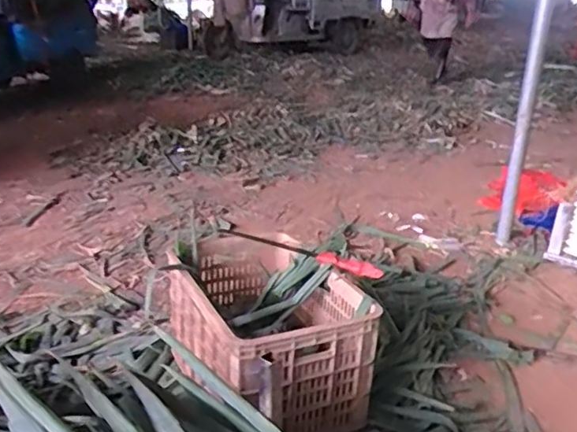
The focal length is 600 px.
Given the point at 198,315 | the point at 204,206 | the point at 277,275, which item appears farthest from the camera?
the point at 204,206

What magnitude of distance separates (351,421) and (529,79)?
1.644m

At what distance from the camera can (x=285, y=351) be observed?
121.4 cm

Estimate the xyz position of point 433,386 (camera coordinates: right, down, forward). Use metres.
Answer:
(0.372, 0.438, 1.525)

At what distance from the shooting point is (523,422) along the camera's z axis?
4.808 ft

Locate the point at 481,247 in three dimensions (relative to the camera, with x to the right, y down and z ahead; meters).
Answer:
(0.830, 0.136, 2.575)

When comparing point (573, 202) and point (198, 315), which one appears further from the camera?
point (573, 202)

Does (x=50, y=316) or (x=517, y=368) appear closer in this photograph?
(x=517, y=368)

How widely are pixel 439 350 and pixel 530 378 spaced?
0.254 m

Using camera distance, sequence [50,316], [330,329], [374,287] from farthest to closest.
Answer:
[374,287] → [50,316] → [330,329]

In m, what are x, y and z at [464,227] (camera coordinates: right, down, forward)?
(0.836, 0.053, 2.841)

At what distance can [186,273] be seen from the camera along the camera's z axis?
57.44 inches

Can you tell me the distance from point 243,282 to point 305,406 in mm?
548

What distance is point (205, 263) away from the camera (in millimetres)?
1719

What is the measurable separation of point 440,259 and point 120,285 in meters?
1.234

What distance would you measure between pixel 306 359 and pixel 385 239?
4.615 feet

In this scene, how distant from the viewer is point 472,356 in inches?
66.82

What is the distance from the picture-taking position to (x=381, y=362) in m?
1.592

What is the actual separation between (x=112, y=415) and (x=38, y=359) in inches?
31.56

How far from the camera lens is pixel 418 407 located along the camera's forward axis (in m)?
1.448

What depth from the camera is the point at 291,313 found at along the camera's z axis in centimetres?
159.0

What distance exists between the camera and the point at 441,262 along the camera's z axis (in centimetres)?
235.7
